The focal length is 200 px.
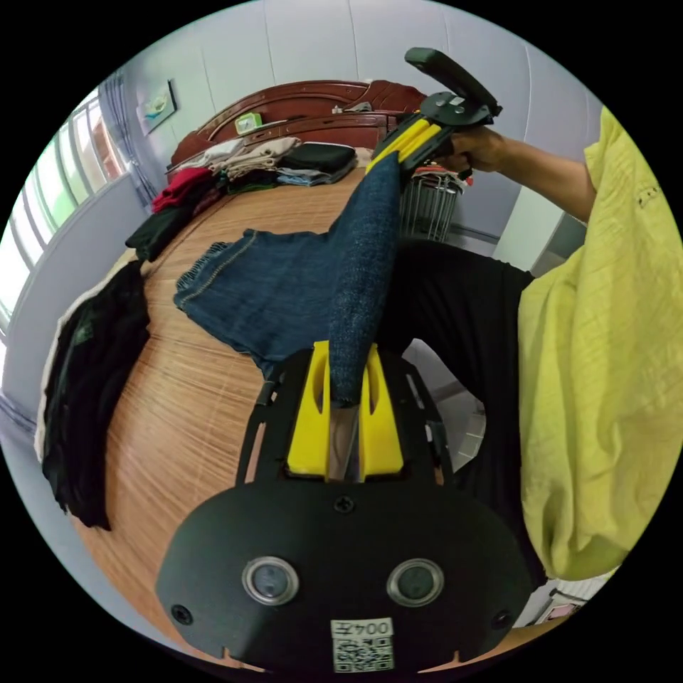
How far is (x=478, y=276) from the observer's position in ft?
1.161

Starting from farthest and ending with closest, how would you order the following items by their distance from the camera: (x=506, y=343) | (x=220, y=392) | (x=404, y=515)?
1. (x=220, y=392)
2. (x=506, y=343)
3. (x=404, y=515)

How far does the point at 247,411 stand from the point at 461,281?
0.510m

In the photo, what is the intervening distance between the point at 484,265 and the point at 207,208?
156.5 centimetres

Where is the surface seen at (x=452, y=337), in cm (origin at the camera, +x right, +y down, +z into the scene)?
(22.4, -2.3, 38.0)

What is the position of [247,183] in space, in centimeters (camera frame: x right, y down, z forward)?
(-64.9, -111.9, 100.0)

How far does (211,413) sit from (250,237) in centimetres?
53.0

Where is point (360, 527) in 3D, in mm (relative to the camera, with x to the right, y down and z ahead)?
(5, 47, 41)

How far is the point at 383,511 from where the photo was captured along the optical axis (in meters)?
0.044

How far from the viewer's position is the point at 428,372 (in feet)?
3.570

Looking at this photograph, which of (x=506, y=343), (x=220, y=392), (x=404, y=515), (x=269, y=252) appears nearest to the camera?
(x=404, y=515)

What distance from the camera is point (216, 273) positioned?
0.469 meters

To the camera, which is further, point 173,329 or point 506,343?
point 173,329

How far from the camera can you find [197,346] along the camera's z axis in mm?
449

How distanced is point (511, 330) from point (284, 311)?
423mm

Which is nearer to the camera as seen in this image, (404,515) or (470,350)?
(404,515)

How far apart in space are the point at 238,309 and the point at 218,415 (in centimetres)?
23.1

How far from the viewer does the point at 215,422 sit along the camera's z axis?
1.155 ft

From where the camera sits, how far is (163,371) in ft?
1.389

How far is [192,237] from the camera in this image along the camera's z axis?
2.565 feet

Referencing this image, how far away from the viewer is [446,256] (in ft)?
1.326

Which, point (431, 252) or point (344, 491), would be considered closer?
point (344, 491)

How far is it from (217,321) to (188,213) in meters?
1.167
